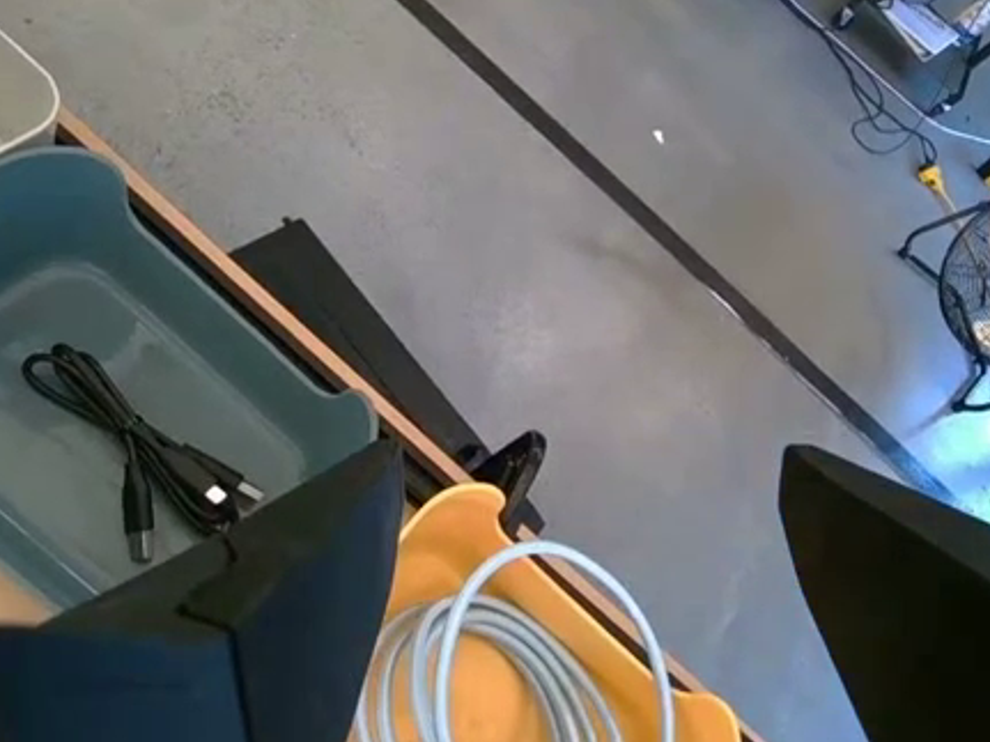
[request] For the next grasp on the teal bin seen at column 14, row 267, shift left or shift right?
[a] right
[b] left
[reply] [b] left
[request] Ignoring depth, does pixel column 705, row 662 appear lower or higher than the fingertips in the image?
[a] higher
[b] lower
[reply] [b] lower
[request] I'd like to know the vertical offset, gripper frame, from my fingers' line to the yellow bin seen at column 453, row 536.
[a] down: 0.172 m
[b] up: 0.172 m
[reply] [a] down: 0.172 m
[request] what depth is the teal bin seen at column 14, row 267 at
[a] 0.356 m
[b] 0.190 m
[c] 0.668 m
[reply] [a] 0.356 m
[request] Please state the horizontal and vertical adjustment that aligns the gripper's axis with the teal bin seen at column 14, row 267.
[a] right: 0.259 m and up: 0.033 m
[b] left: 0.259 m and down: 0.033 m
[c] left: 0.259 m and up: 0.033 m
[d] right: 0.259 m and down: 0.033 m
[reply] [b] left: 0.259 m and down: 0.033 m
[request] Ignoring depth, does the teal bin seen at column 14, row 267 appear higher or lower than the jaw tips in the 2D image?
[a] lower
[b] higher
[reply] [b] higher
